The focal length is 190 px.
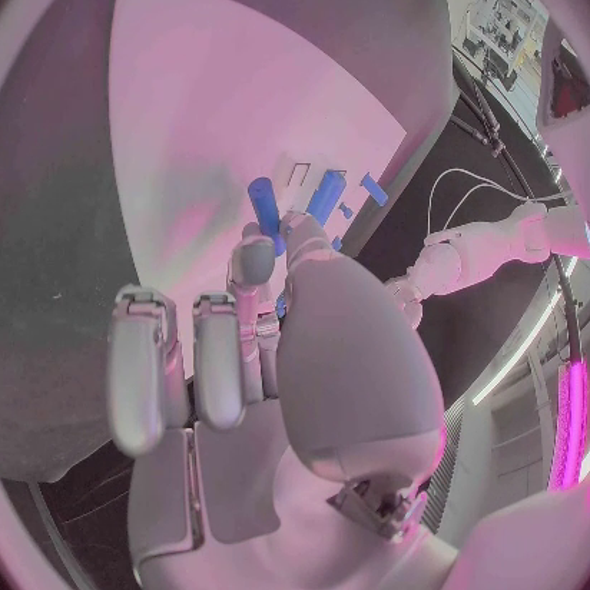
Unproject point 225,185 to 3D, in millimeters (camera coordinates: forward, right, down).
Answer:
(114, -46, -57)

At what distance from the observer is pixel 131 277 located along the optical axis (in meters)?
0.105

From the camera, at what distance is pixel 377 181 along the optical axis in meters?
0.317

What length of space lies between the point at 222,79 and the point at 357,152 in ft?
0.587

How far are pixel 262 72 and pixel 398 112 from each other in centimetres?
23.1

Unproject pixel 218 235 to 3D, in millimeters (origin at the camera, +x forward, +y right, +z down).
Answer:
(141, -60, -37)

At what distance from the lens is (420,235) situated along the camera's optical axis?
639 mm

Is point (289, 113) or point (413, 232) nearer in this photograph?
point (289, 113)

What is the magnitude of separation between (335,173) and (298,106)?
64 millimetres

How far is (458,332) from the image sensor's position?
2.649ft

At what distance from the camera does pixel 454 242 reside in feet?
1.101

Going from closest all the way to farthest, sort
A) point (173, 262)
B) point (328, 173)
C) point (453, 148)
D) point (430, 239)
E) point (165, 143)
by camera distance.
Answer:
1. point (165, 143)
2. point (173, 262)
3. point (328, 173)
4. point (430, 239)
5. point (453, 148)

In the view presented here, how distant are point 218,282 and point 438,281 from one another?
1.344ft

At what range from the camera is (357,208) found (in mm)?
346

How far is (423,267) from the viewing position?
0.356 m

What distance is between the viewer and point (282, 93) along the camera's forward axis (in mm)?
92

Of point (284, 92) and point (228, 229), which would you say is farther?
point (228, 229)

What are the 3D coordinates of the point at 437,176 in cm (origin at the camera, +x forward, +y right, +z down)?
(53.6, 52.1, -33.7)

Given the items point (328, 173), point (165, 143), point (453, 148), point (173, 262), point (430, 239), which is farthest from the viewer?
point (453, 148)

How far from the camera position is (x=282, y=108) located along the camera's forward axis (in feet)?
0.328

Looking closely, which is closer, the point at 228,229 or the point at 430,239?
the point at 228,229

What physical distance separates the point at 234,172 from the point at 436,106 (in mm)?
467

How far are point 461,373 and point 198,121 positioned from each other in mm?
1340
